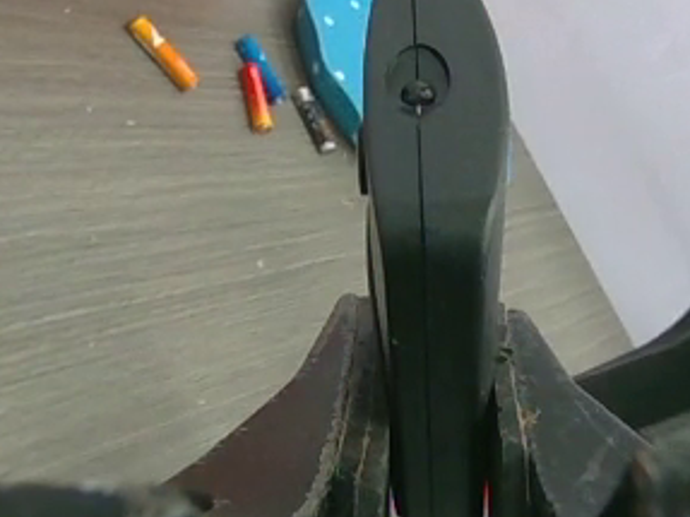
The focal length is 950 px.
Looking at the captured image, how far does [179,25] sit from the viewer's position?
0.520m

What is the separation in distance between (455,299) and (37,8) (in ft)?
1.335

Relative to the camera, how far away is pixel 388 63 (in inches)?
3.48

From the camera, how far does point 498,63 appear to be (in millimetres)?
87

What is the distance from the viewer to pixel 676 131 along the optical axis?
0.746 meters

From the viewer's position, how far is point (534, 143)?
2.686 ft

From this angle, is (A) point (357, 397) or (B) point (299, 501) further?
(A) point (357, 397)

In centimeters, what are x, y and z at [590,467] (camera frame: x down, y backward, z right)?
(1.9, -8.3, 2.2)

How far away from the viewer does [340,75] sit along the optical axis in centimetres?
59.5

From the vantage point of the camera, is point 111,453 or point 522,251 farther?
point 522,251

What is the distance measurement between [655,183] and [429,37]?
2.359 feet

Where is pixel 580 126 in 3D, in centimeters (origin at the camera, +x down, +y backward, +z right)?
(-11.4, -79.4, 20.4)

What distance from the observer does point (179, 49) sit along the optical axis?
51.1 centimetres

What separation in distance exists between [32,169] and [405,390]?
1.097 feet

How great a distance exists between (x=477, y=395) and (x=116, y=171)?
0.358 metres

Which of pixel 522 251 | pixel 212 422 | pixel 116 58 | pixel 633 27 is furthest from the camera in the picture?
pixel 633 27

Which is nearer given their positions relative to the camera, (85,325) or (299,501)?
(299,501)

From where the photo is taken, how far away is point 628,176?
77.4cm

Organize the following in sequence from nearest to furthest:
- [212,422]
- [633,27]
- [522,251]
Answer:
[212,422], [522,251], [633,27]

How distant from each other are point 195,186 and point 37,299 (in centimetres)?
11.5

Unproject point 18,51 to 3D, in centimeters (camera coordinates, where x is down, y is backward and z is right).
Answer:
(-9.1, -42.8, -14.2)

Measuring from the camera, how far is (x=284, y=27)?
1.956 feet
